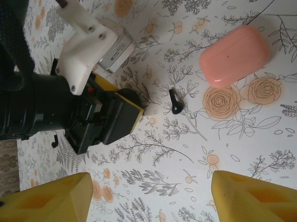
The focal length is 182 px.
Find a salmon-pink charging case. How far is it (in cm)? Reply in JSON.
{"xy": [234, 55], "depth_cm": 16.5}
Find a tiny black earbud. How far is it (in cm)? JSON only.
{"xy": [175, 103], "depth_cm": 21.7}
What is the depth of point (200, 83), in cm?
20.8
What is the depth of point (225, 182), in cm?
7.8
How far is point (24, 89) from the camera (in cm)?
14.7
